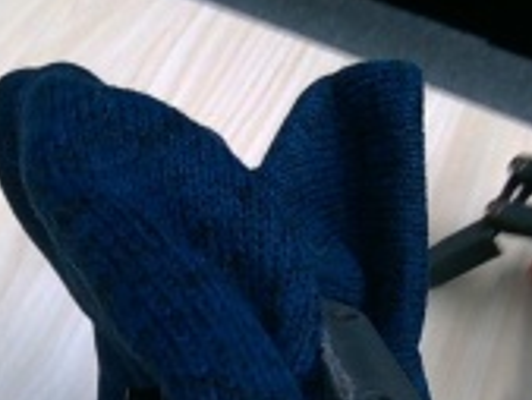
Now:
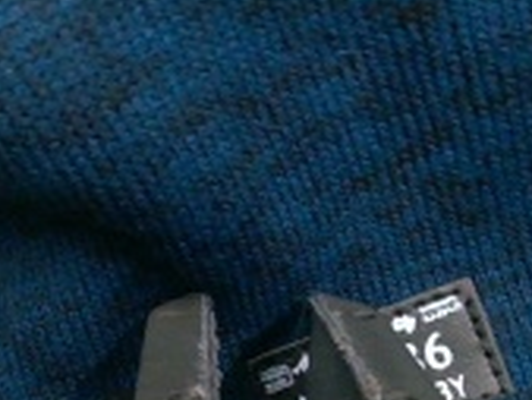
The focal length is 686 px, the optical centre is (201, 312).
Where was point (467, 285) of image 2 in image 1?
out of view
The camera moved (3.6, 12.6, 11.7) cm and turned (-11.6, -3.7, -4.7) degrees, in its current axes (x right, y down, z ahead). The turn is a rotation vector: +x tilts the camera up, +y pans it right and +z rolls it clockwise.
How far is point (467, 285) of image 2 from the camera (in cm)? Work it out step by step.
In image 1: out of view, so can't triangulate
Depth ~ 11.3 cm
